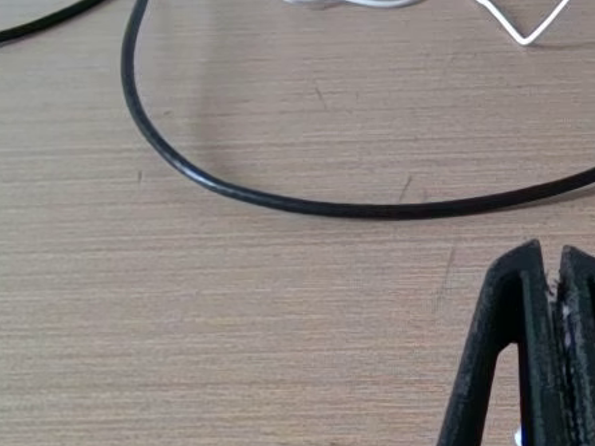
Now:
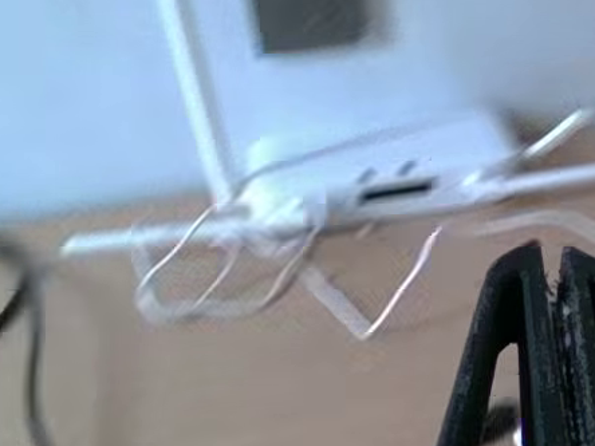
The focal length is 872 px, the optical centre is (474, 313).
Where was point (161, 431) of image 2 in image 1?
[271, 112]
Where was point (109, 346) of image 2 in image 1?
[226, 23]
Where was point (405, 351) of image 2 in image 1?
[560, 69]
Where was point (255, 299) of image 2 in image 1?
out of view
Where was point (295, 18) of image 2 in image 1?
out of view
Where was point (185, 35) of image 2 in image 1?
out of view
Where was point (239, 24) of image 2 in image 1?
out of view
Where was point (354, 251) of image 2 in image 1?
out of view
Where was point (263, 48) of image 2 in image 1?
out of view
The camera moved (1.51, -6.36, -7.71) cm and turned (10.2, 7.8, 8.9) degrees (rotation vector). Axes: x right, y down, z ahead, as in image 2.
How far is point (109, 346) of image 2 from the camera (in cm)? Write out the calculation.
Same point in image 1: (226, 23)
Lens distortion: small
Corrected for the turn = (226, 23) rotated by (-10.2, -7.8, -8.9) degrees = (73, 228)
Disparity in y = 228 - 346 = -118 px
Pixels from centre = 228 - 313 = -85 px
Depth = (focal length · move down - pixels from centre · move ahead) / disparity = (872 · (-6.36) - (-85) · (-7.71)) / (-118) = (-5545.92 - 655.35) / (-118) = -6201.27 / (-118) = 52.6 cm
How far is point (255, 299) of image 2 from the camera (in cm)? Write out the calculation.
Same point in image 1: out of view, so can't triangulate
Depth ≈ 54.8 cm
